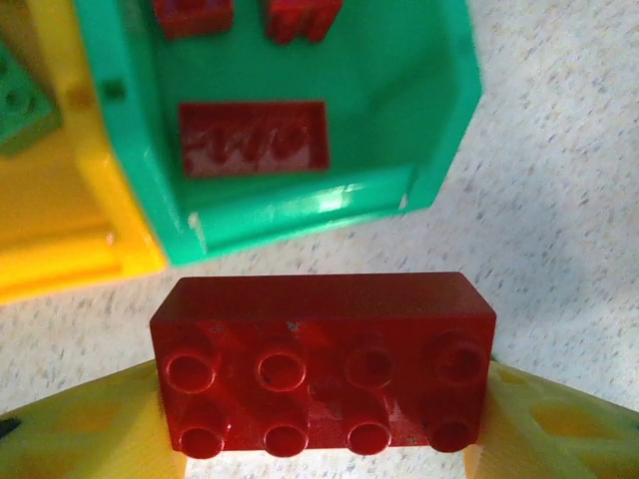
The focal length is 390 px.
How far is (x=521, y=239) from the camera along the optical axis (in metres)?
0.23

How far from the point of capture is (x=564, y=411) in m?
0.07

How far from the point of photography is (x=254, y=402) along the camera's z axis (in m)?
0.07

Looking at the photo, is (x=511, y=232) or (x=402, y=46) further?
(x=511, y=232)

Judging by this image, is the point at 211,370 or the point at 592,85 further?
the point at 592,85

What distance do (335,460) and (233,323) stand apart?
0.18 metres

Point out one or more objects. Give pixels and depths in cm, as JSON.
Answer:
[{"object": "yellow bin", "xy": [70, 250], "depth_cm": 13.9}, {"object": "desk", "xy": [559, 200], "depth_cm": 23.6}, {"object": "red brick", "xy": [321, 364], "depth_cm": 7.3}]

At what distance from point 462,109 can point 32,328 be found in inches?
8.18

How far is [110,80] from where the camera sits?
106 millimetres

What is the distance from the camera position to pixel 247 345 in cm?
7.2

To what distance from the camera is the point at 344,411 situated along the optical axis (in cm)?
7.5

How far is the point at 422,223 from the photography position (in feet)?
0.71

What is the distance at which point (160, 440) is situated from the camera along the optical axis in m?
0.08

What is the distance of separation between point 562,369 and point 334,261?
16.5 centimetres

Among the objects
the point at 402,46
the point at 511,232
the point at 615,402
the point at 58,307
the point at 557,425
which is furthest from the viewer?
the point at 615,402

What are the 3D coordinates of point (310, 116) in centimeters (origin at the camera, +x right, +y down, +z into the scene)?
(-0.4, -5.5, 17.5)

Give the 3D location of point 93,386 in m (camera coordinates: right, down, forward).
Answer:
(-0.044, 0.029, 0.074)

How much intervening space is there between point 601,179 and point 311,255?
191mm
